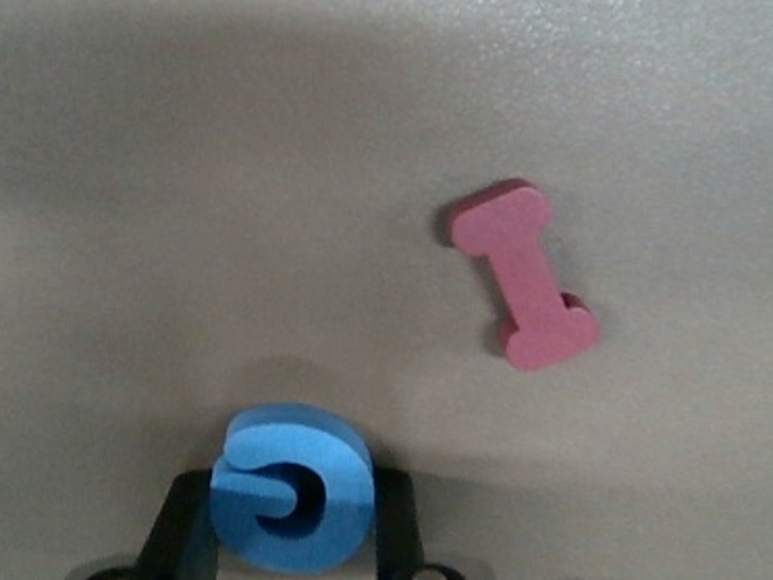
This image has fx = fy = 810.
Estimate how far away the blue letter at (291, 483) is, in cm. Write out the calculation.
Physical size ≈ 3.1 cm
Endpoints: (291, 406), (291, 574)
Size in pixels = 574 − 406 = 168 px
Distance from the camera = focal length × physical size / size in pixels = 810 × 3.1 / 168 = 14.9 cm
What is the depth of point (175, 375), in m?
0.15
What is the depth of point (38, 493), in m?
0.15
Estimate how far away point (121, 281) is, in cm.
14.2
